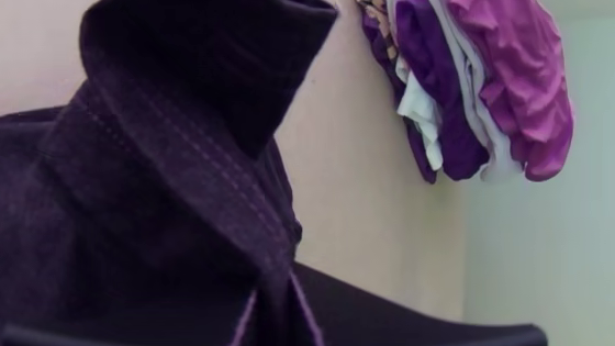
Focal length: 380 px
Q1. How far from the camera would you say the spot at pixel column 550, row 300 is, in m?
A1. 1.073 m

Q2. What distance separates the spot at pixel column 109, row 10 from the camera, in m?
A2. 0.079 m

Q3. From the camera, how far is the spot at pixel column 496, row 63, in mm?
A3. 367 mm

